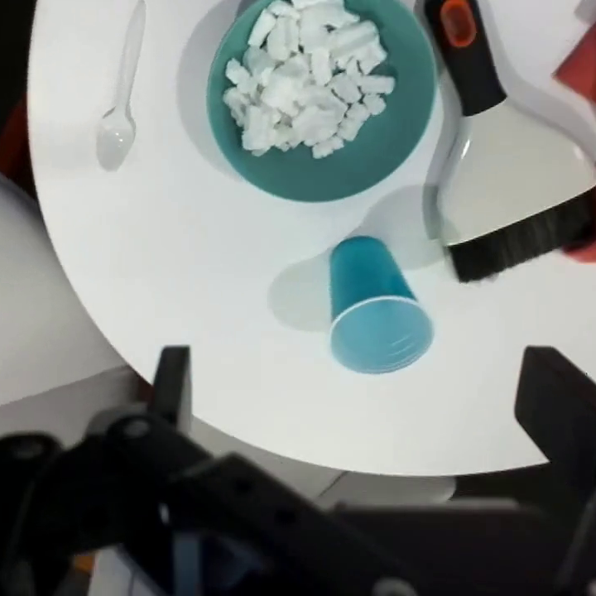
gripper opening for the cup = 0.08 m.
the cup actual length = 0.13 m.
the spoon depth = 0.53 m.
